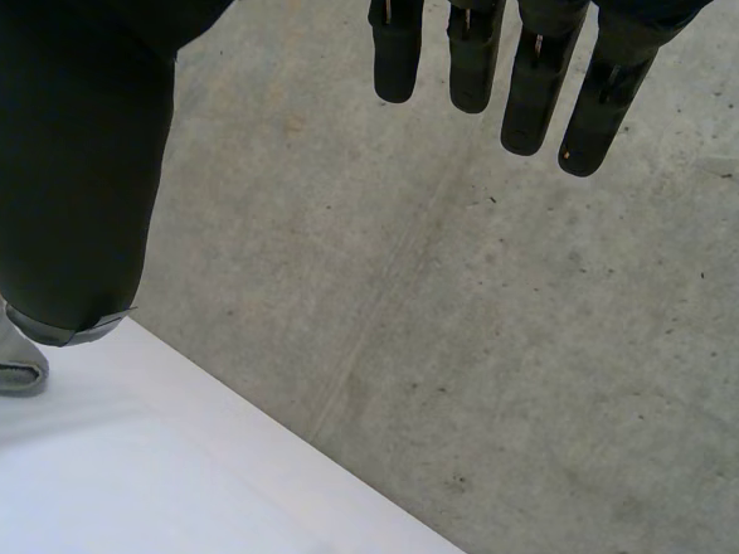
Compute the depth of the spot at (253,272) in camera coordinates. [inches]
About 30.6 in
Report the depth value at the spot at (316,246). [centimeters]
About 74.6 cm
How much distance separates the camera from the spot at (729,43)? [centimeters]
About 58.5 cm
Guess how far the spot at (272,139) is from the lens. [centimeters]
About 78.6 cm
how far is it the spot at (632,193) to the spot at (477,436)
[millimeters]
About 366 mm
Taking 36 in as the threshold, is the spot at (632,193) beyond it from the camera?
No
